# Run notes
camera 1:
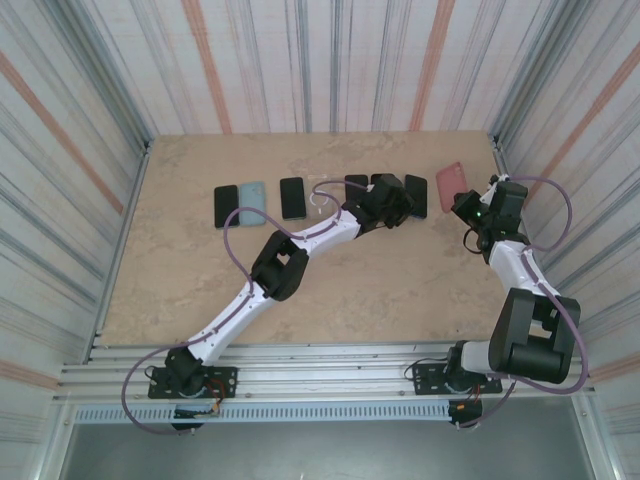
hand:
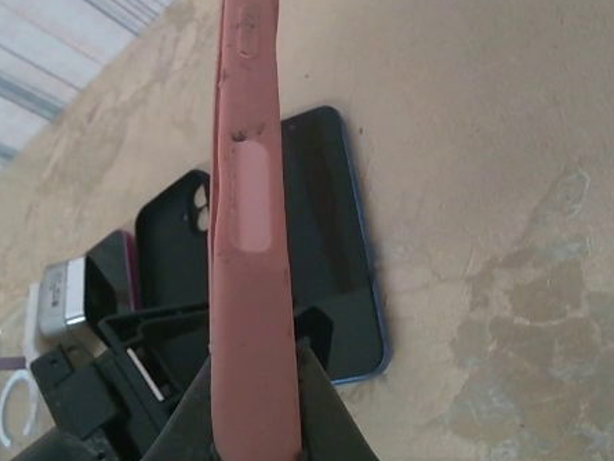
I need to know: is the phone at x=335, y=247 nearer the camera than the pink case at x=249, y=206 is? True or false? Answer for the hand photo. false
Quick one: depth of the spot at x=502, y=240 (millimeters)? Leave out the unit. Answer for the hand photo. 237
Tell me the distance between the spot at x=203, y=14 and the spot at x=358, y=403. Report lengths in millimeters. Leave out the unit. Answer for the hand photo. 314
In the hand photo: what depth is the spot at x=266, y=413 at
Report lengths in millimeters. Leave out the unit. 65
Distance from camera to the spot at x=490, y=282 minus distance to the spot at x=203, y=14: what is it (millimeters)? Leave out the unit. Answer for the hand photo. -180
